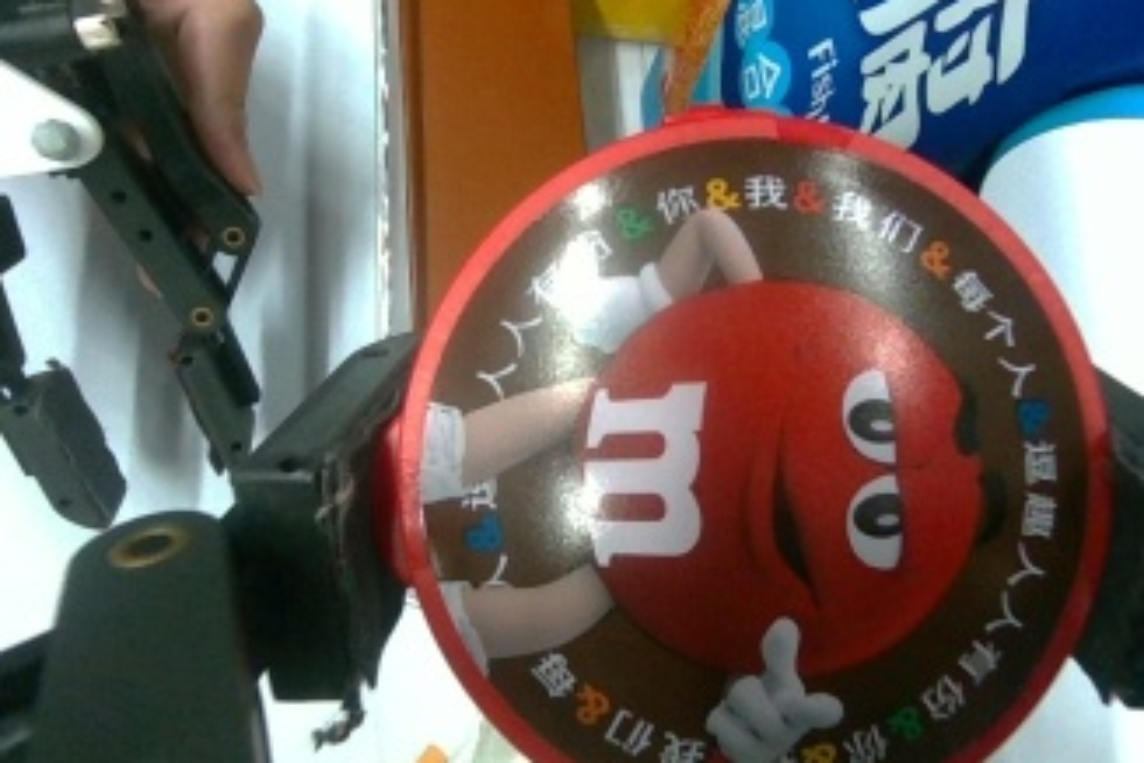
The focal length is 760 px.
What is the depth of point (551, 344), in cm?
7.4
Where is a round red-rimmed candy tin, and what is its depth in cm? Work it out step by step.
Pixel: (746, 460)
Opposite edges: (397, 439), (1103, 439)
Size in pixels = 1103 - 397 = 706 px
Physical size: about 6.9 cm
Depth = focal length * physical size / size in pixels = 760 * 6.9 / 706 = 7.4 cm
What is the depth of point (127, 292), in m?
0.242
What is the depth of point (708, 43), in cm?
19.7
